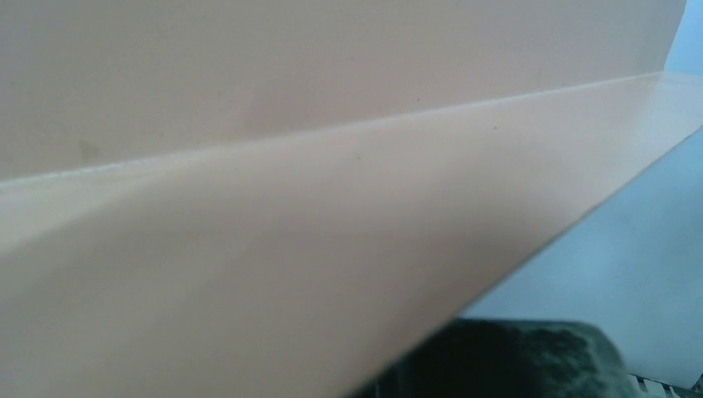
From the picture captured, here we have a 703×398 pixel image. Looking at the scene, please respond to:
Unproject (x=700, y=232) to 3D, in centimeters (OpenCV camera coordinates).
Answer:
(42.0, 3.7, 42.5)

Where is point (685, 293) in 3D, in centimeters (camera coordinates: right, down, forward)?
(43.4, 12.0, 46.0)

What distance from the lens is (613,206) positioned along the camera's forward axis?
45.0 centimetres

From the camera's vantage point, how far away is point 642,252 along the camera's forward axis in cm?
45.8

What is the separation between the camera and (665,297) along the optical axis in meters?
0.470

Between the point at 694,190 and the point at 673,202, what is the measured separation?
0.074 feet

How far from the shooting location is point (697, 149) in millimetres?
395

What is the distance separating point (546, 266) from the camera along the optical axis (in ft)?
1.688

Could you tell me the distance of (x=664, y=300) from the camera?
0.472m

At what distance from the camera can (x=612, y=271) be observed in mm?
482

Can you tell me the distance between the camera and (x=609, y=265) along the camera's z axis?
48.1 cm

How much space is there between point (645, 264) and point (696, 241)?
5.9cm

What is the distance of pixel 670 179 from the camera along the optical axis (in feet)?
1.364

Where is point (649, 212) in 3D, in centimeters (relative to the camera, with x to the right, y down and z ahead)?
(37.0, 1.4, 43.8)
